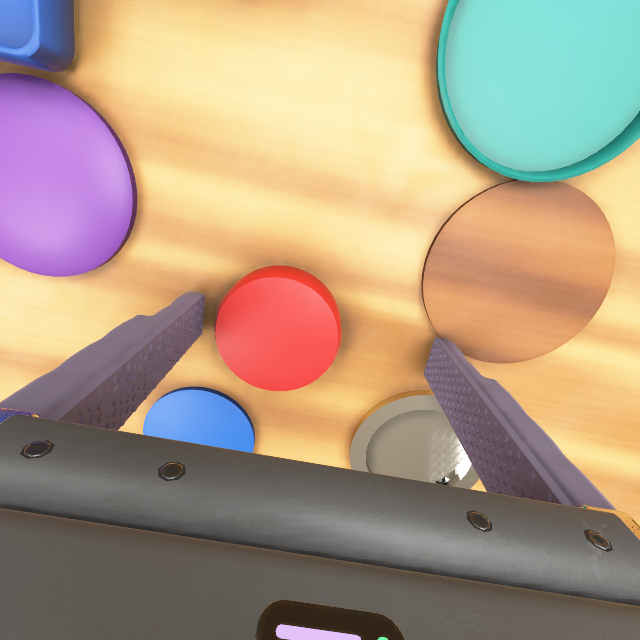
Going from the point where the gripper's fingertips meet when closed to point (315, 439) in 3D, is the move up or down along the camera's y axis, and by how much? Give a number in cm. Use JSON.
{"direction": "down", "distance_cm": 6.8}

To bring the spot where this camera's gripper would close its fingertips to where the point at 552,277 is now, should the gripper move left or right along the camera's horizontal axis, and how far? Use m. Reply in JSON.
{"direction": "right", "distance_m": 0.124}

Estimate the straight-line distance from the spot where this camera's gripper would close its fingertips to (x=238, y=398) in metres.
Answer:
0.066

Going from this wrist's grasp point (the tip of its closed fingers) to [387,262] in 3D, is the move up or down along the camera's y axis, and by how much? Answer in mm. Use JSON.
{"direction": "up", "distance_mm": 40}

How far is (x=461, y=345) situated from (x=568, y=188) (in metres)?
0.093

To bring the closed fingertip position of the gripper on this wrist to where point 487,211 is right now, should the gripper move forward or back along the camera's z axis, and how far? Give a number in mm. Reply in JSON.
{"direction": "back", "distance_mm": 24}

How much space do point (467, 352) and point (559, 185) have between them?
3.75 inches

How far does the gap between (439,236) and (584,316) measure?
0.094 metres

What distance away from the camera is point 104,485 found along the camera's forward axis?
0.203 ft

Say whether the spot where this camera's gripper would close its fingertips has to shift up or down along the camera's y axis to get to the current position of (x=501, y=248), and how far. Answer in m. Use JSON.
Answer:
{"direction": "up", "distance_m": 0.046}

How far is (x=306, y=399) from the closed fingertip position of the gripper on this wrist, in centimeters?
4.5

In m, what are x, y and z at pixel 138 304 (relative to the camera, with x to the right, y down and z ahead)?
(-0.102, -0.009, 0.208)

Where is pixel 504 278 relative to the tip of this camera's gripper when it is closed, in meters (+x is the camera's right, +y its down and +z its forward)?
(0.099, -0.031, -0.013)

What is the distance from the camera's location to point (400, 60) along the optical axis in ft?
0.549

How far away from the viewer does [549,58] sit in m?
0.164

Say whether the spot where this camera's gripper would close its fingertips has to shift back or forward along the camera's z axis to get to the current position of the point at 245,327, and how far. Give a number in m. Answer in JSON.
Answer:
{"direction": "back", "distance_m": 0.020}

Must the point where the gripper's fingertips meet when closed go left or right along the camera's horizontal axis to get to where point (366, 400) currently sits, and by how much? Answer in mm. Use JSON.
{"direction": "right", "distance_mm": 30}

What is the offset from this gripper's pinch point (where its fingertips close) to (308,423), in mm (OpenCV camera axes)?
(-6, 57, 25)

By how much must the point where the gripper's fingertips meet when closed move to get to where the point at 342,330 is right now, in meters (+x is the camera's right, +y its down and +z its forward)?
(0.014, -0.003, 0.003)

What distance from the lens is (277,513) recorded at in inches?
2.49
